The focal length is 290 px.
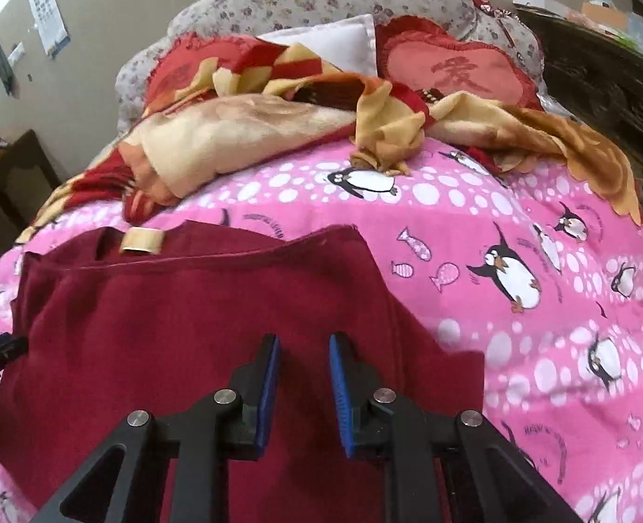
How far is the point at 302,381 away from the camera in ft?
0.369

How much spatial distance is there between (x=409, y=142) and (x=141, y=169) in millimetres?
237

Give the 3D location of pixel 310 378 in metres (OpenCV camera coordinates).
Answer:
(-0.004, 0.049, 0.113)

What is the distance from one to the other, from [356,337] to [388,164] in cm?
14.6

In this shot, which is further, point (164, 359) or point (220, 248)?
point (220, 248)

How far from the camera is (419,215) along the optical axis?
0.178m

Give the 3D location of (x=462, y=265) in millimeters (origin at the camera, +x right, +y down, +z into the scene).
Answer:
(87, 2, 162)

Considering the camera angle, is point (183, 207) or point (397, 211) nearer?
point (397, 211)

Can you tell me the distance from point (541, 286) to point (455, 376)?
0.102 m

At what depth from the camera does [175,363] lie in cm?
11.8

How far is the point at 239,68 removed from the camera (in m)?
0.312

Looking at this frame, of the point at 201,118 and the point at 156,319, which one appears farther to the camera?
the point at 201,118

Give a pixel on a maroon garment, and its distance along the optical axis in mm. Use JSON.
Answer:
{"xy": [194, 319], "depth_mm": 130}

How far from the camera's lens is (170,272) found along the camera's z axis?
0.145m

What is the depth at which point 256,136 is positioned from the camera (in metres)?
0.226

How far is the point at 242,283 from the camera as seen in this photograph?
13.6cm

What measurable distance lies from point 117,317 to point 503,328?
0.737ft

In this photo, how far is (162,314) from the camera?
0.132 meters

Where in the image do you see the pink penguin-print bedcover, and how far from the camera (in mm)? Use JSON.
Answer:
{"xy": [539, 282], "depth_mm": 149}
